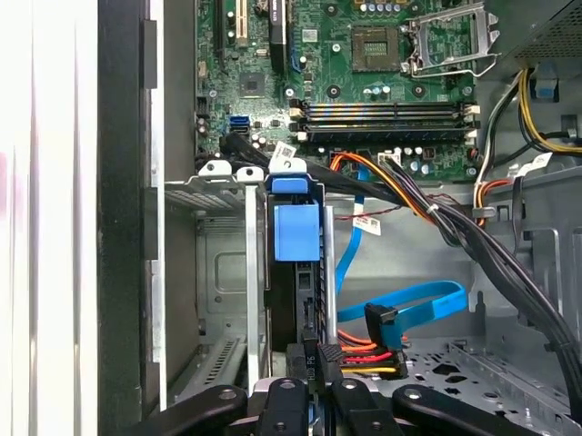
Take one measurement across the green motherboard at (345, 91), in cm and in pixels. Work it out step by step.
Actual size ≈ 24.2 cm
Edge pixels: (197, 91), (473, 91)
Size in pixels = 473 - 197 = 276 px
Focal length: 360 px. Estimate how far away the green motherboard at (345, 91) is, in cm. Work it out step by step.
Depth = focal length * actual size / size in pixels = 360 * 24.2 / 276 = 31.6 cm
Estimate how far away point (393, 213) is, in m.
0.33
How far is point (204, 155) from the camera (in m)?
0.29
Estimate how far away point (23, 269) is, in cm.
32.4
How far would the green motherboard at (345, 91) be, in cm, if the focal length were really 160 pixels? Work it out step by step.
Depth = focal length * actual size / size in pixels = 160 * 24.2 / 276 = 14.0 cm
